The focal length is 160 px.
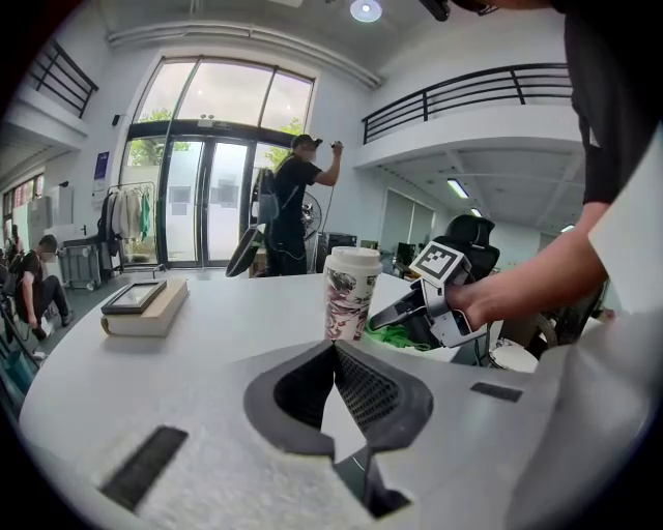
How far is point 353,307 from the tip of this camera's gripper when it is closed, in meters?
0.121

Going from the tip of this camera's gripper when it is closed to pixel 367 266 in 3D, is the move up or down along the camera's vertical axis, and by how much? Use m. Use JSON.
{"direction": "up", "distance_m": 0.050}

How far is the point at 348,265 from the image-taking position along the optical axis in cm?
21.2

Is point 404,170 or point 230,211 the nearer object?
point 230,211

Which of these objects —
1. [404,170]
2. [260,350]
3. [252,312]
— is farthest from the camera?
[404,170]

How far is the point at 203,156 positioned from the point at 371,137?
347.6 centimetres

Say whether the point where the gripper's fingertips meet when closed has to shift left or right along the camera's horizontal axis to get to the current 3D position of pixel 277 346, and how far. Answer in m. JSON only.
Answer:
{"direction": "left", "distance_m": 0.115}

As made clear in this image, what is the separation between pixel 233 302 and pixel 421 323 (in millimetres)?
452

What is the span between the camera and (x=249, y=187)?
2.547 meters

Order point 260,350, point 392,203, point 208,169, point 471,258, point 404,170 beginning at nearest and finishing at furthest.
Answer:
1. point 260,350
2. point 471,258
3. point 208,169
4. point 404,170
5. point 392,203

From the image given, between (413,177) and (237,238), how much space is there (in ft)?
15.167

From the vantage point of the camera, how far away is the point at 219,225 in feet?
8.149

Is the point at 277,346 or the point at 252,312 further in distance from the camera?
the point at 252,312

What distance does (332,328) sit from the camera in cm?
25.1

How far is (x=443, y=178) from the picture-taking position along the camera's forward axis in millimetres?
3174

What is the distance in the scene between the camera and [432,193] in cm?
456.1

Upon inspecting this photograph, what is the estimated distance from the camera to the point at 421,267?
237 millimetres

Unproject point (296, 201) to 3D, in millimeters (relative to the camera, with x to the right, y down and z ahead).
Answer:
(-262, -470, 1107)

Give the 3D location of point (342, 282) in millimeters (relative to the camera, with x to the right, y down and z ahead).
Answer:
(15, 26, 221)

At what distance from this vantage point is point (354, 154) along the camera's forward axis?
3.185 m

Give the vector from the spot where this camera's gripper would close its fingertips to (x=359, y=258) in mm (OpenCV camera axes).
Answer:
(30, -61, 102)

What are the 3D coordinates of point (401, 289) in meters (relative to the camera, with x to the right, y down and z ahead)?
(0.311, 0.114, 0.662)

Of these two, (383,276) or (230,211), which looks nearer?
(383,276)

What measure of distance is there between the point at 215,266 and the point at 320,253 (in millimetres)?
2053

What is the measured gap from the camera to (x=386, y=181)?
3.872m

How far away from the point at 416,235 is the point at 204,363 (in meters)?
6.170

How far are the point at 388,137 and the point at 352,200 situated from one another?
1.554m
